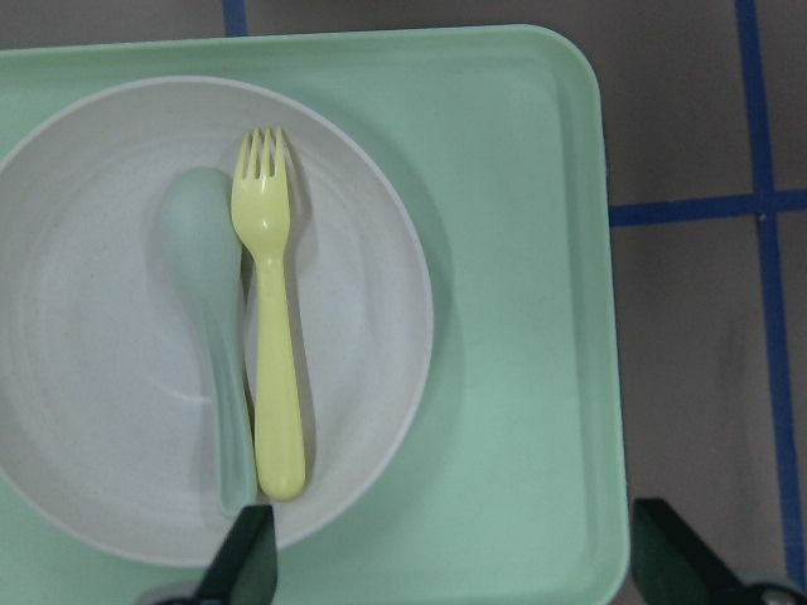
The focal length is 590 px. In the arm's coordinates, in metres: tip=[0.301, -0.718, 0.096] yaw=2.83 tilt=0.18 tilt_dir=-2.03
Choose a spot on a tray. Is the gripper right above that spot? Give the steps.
Tray: at (497, 504)
Spot straight below the gripper: (429, 450)
Offset right in the picture ≈ 0.030 m
Offset up in the picture ≈ -0.025 m
Picture right, in the arm's axes = (cos(yaw), sin(yaw)) = (cos(2.83), sin(2.83)) = (-0.952, 0.307)
Picture up, in the arm's axes = (-sin(yaw), cos(yaw)) = (-0.307, -0.952)
Move = offset right · picture right + offset up · picture up = 0.030 · (-0.952, 0.307) + (-0.025) · (-0.307, -0.952) = (-0.021, 0.033) m
Goal = tip + move = (0.301, -0.718) + (-0.021, 0.033) = (0.280, -0.685) m
Length of the move = √((-0.021)² + 0.033²) = 0.039 m
Lined up (within 0.02 m)? 0.039 ≥ 0.02, so no
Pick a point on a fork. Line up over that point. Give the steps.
Fork: at (261, 221)
Spot straight below the gripper: (429, 450)
Offset right in the picture ≈ -0.069 m
Offset up in the picture ≈ 0.101 m
Picture right, in the arm's axes = (cos(yaw), sin(yaw)) = (cos(2.83), sin(2.83)) = (-0.952, 0.307)
Picture up, in the arm's axes = (-sin(yaw), cos(yaw)) = (-0.307, -0.952)
Move = offset right · picture right + offset up · picture up = -0.069 · (-0.952, 0.307) + 0.101 · (-0.307, -0.952) = (0.035, -0.117) m
Goal = tip + move = (0.301, -0.718) + (0.035, -0.117) = (0.336, -0.835) m
Length of the move = √(0.035² + (-0.117)²) = 0.122 m
Lined up already (within 0.02 m)? 0.122 ≥ 0.02, so no
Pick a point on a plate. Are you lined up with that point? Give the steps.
Plate: at (107, 406)
Spot straight below the gripper: (429, 450)
Offset right in the picture ≈ -0.142 m
Offset up in the picture ≈ 0.023 m
Picture right, in the arm's axes = (cos(yaw), sin(yaw)) = (cos(2.83), sin(2.83)) = (-0.952, 0.307)
Picture up, in the arm's axes = (-sin(yaw), cos(yaw)) = (-0.307, -0.952)
Move = offset right · picture right + offset up · picture up = -0.142 · (-0.952, 0.307) + 0.023 · (-0.307, -0.952) = (0.128, -0.065) m
Goal = tip + move = (0.301, -0.718) + (0.128, -0.065) = (0.429, -0.783) m
Length of the move = √(0.128² + (-0.065)²) = 0.144 m
Lined up (within 0.02 m)? 0.144 ≥ 0.02, so no
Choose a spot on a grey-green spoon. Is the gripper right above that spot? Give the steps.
Grey-green spoon: at (199, 240)
Spot straight below the gripper: (429, 450)
Offset right in the picture ≈ -0.096 m
Offset up in the picture ≈ 0.093 m
Picture right, in the arm's axes = (cos(yaw), sin(yaw)) = (cos(2.83), sin(2.83)) = (-0.952, 0.307)
Picture up, in the arm's axes = (-sin(yaw), cos(yaw)) = (-0.307, -0.952)
Move = offset right · picture right + offset up · picture up = -0.096 · (-0.952, 0.307) + 0.093 · (-0.307, -0.952) = (0.063, -0.118) m
Goal = tip + move = (0.301, -0.718) + (0.063, -0.118) = (0.364, -0.836) m
Length of the move = √(0.063² + (-0.118)²) = 0.134 m
Lined up (within 0.02 m)? 0.134 ≥ 0.02, so no
